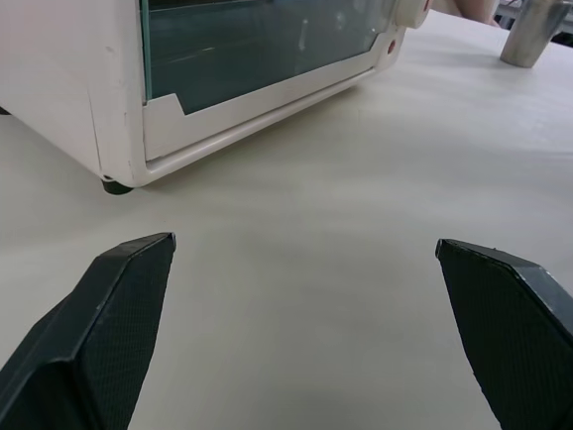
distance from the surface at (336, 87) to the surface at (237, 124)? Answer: 11.9 centimetres
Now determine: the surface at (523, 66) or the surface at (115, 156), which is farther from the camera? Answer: the surface at (523, 66)
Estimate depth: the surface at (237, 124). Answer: 24.6 centimetres
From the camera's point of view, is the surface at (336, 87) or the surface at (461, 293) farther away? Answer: the surface at (336, 87)
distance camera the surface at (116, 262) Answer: 7.3 centimetres
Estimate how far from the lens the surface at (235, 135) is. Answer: 24.1 centimetres
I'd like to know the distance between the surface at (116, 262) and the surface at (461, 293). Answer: 7.6 centimetres
